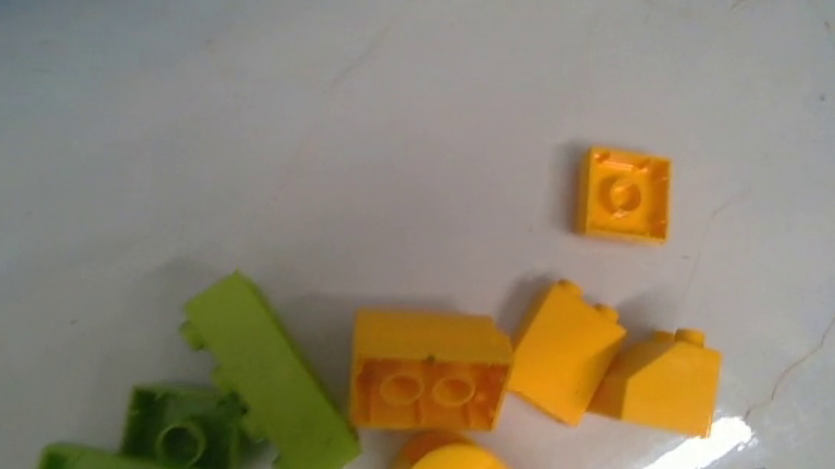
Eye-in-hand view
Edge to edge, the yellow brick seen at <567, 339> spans 3.2 cm.
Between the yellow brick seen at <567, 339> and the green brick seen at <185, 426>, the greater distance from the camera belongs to the yellow brick.
